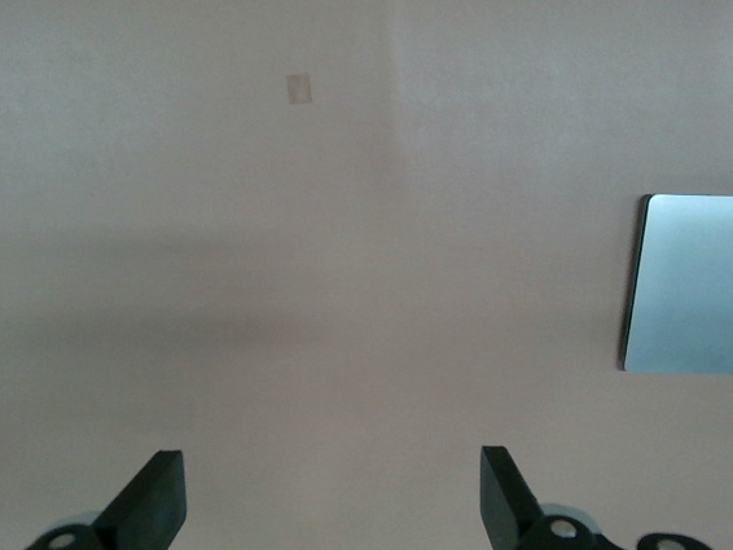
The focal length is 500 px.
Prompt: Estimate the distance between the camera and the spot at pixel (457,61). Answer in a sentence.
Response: I'd estimate 51.6 cm.

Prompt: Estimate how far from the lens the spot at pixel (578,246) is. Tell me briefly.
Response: Roughly 56.3 cm.

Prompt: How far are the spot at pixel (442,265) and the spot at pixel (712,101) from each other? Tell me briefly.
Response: Roughly 33.7 cm.

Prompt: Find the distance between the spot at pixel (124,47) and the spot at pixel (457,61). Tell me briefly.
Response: Roughly 34.3 cm in a straight line.

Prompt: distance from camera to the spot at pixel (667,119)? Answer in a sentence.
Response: It's roughly 53.3 cm from the lens.

